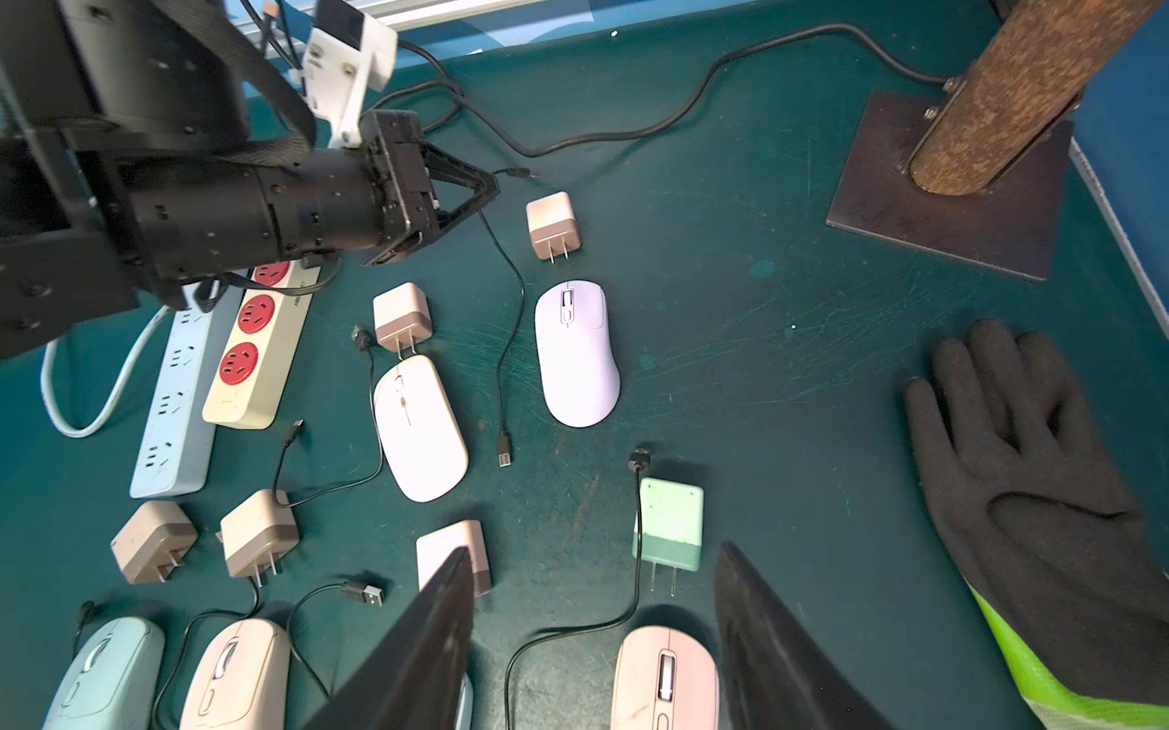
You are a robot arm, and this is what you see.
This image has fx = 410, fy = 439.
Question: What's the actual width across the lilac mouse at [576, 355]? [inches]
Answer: 2.2

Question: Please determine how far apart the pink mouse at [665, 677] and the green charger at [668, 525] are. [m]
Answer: 0.075

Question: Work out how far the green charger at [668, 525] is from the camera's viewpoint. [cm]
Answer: 26.2

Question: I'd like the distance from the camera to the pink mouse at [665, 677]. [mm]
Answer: 232

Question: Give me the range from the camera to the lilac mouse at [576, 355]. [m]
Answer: 0.308

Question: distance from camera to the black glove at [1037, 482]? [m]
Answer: 0.239

